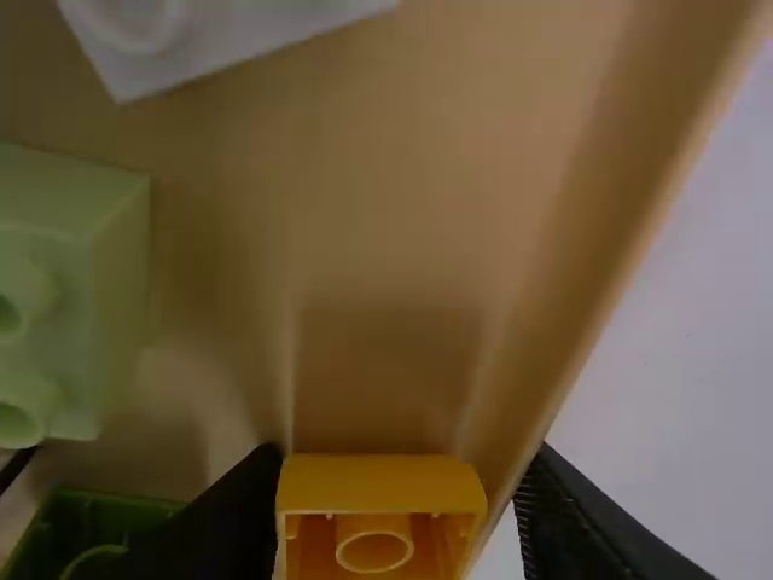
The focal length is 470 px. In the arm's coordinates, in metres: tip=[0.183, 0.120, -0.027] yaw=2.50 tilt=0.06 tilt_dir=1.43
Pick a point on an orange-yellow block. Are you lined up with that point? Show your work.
Orange-yellow block: pixel (381, 483)
Spot straight below the gripper: (399, 465)
Gap right in the image ≈ -0.003 m
Gap up in the image ≈ 0.016 m, ignoring height (the point only appears below the landing spot because of the viewpoint)
Image right, in the arm's axes = (cos(yaw), sin(yaw)) = (cos(2.50), sin(2.50)) = (-0.801, 0.598)
Image up, in the arm's axes = (-sin(yaw), cos(yaw)) = (-0.598, -0.801)
Move = gap right · image right + gap up · image up = -0.003 · (-0.801, 0.598) + 0.016 · (-0.598, -0.801) = (-0.007, -0.015) m
Target = tip + move = (0.183, 0.120) + (-0.007, -0.015) = (0.176, 0.105) m
Distance to move = √((-0.007)² + (-0.015)²) = 0.017 m
Lined up (within 0.02 m)? 0.017 < 0.02, so yes
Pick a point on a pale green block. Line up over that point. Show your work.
Pale green block: pixel (86, 290)
Spot straight below the gripper: (399, 465)
Gap right in the image ≈ -0.033 m
Gap up in the image ≈ 0.054 m
Image right, in the arm's axes = (cos(yaw), sin(yaw)) = (cos(2.50), sin(2.50)) = (-0.801, 0.598)
Image up, in the arm's axes = (-sin(yaw), cos(yaw)) = (-0.598, -0.801)
Move = gap right · image right + gap up · image up = -0.033 · (-0.801, 0.598) + 0.054 · (-0.598, -0.801) = (-0.006, -0.063) m
Target = tip + move = (0.183, 0.120) + (-0.006, -0.063) = (0.177, 0.057) m
Distance to move = √((-0.006)² + (-0.063)²) = 0.063 m
Lined up before moving (within 0.02 m)? 0.063 ≥ 0.02, so no
